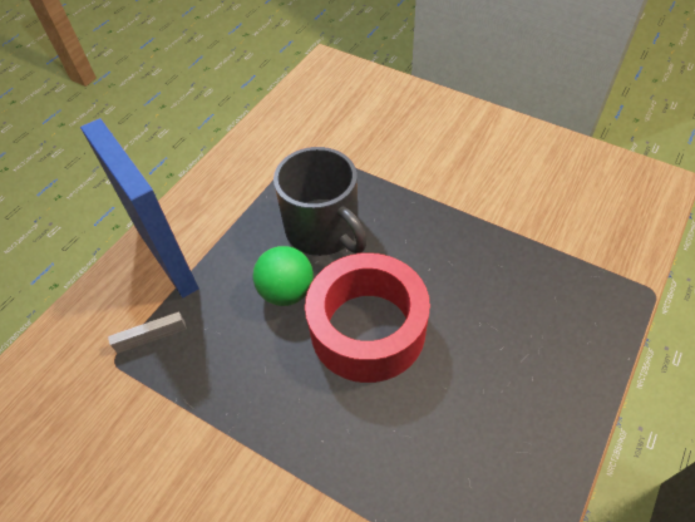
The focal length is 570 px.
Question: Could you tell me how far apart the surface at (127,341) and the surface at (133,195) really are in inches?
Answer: 5.9 in

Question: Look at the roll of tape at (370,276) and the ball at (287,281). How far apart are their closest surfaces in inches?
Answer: 0.3 in

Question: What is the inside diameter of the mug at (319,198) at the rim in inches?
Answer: 2.8 in

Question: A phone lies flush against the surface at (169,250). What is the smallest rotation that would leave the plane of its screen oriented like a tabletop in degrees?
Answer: 90°

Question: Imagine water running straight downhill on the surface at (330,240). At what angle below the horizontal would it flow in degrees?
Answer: 89°

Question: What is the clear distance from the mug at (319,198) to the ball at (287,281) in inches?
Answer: 0.9 in

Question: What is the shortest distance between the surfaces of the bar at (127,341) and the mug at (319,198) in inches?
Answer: 5.2 in

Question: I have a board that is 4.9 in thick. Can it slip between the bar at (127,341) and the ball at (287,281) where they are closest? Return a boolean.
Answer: False

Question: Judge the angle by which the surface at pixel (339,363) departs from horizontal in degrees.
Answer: 90°

